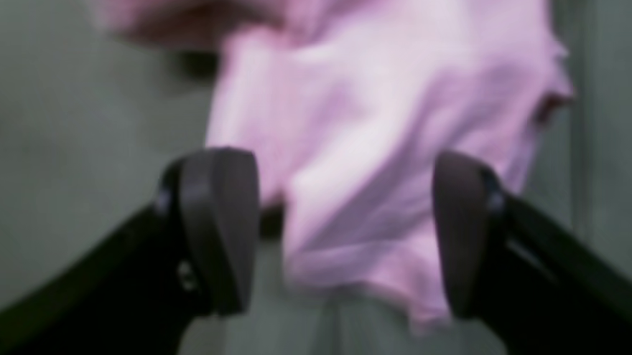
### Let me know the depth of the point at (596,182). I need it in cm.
20.0 centimetres

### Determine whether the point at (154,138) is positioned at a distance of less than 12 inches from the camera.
Yep

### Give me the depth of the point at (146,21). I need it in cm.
20.1 centimetres

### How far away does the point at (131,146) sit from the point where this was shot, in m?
0.218 metres

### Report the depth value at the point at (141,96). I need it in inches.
8.7 inches

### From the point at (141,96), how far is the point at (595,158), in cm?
24.7 centimetres

